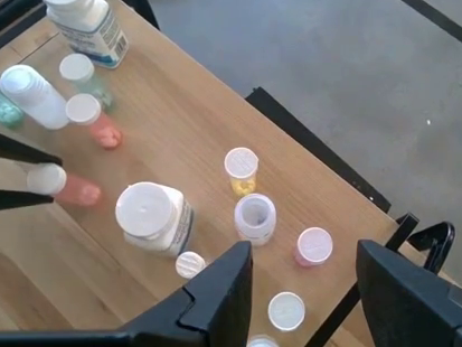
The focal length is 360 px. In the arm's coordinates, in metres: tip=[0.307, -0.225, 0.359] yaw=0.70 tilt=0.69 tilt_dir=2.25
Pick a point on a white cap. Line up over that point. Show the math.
White cap: at (286, 308)
Spot straight below the gripper: (286, 294)
Error right in the image ≈ 0.000 m
Error up in the image ≈ -0.011 m
Image right, in the arm's axes = (cos(yaw), sin(yaw)) = (cos(0.70), sin(0.70)) = (0.765, 0.644)
Image up, in the arm's axes = (-sin(yaw), cos(yaw)) = (-0.644, 0.765)
Move = error right · image right + error up · image up = 0.000 · (0.765, 0.644) + (-0.011) · (-0.644, 0.765) = (0.007, -0.008) m
New position = tip + move = (0.307, -0.225) + (0.007, -0.008) = (0.314, -0.233) m
Distance to move = √(0.007² + (-0.008)²) = 0.011 m
Already lined up (within 0.02 m)? 0.011 < 0.02, so yes
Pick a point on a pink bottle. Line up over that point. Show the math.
Pink bottle: at (83, 109)
Spot straight below the gripper: (286, 294)
Error right in the image ≈ -0.167 m
Error up in the image ≈ 0.145 m
Image right, in the arm's axes = (cos(yaw), sin(yaw)) = (cos(0.70), sin(0.70)) = (0.765, 0.644)
Image up, in the arm's axes = (-sin(yaw), cos(yaw)) = (-0.644, 0.765)
Move = error right · image right + error up · image up = -0.167 · (0.765, 0.644) + 0.145 · (-0.644, 0.765) = (-0.221, 0.003) m
New position = tip + move = (0.307, -0.225) + (-0.221, 0.003) = (0.086, -0.222) m
Distance to move = √((-0.221)² + 0.003²) = 0.221 m
Already lined up (within 0.02 m)? 0.221 ≥ 0.02, so no
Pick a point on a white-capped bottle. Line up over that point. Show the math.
White-capped bottle: at (26, 87)
Spot straight below the gripper: (286, 294)
Error right in the image ≈ -0.217 m
Error up in the image ≈ 0.163 m
Image right, in the arm's axes = (cos(yaw), sin(yaw)) = (cos(0.70), sin(0.70)) = (0.765, 0.644)
Image up, in the arm's axes = (-sin(yaw), cos(yaw)) = (-0.644, 0.765)
Move = error right · image right + error up · image up = -0.217 · (0.765, 0.644) + 0.163 · (-0.644, 0.765) = (-0.271, -0.015) m
New position = tip + move = (0.307, -0.225) + (-0.271, -0.015) = (0.036, -0.240) m
Distance to move = √((-0.271)² + (-0.015)²) = 0.271 m
Already lined up (within 0.02 m)? 0.271 ≥ 0.02, so no
